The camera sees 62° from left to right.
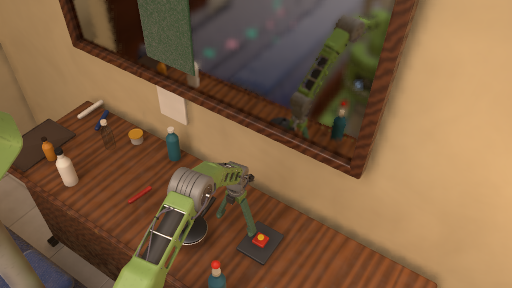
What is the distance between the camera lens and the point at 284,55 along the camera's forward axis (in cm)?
146.4

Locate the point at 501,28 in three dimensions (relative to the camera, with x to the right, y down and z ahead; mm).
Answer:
(615, -290, 1074)

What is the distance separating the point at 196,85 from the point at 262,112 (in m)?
0.334

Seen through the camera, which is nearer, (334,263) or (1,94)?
(334,263)

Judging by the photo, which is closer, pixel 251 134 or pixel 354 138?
pixel 354 138

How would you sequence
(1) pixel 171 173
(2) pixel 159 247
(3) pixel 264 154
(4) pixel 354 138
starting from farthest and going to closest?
(1) pixel 171 173
(3) pixel 264 154
(4) pixel 354 138
(2) pixel 159 247

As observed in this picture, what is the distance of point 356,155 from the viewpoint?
1.518m

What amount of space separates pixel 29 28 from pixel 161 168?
3.839ft

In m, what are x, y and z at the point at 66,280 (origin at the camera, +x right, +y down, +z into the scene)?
(-0.807, 0.581, 1.825)

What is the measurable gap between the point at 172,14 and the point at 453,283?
1.544 m

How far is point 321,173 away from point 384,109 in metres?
0.469

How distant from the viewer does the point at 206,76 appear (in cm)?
175.9

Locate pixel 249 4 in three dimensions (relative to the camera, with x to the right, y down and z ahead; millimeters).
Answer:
(-22, -461, 1417)

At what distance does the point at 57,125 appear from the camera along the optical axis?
2.315 m

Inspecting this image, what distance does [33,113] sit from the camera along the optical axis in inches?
124.93

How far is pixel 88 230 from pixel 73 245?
0.452 m

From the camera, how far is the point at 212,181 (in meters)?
1.227

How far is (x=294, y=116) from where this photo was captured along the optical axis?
1.612 m

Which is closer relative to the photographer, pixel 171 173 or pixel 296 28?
pixel 296 28

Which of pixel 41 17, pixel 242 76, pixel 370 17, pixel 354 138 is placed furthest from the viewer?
pixel 41 17

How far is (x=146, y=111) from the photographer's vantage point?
2262 millimetres

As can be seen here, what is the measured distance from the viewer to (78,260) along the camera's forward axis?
8.571ft

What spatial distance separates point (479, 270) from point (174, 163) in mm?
1411
